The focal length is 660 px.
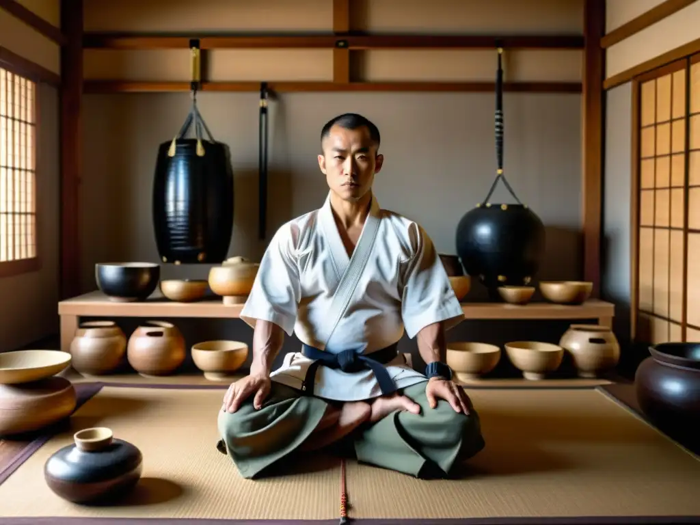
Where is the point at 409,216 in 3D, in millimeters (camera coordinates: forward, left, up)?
(4637, -417, 325)

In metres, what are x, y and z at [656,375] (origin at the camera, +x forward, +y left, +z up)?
(2.62, -1.22, -0.45)

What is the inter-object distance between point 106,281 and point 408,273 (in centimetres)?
217

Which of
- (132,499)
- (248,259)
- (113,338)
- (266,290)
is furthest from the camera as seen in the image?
(248,259)

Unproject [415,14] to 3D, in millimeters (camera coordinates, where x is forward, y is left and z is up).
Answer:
(4594, -456, 1730)

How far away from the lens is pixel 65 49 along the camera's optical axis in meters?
4.49

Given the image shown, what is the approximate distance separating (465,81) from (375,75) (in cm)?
63

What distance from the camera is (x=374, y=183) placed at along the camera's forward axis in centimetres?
466

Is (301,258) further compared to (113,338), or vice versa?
(113,338)

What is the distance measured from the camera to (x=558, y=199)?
4.65 m

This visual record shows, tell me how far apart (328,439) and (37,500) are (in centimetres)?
97

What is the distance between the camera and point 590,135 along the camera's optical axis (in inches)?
179

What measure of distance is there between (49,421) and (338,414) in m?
1.16

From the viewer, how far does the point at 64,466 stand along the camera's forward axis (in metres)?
1.99

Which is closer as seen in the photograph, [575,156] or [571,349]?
[571,349]

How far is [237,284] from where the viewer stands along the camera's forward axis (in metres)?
3.94

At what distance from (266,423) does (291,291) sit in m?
0.50

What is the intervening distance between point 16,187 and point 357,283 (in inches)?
103

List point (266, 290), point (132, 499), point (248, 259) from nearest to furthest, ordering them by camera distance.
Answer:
point (132, 499), point (266, 290), point (248, 259)

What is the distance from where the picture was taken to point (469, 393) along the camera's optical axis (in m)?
3.44

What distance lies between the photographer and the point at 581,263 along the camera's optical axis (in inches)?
182

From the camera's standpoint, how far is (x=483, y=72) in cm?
460
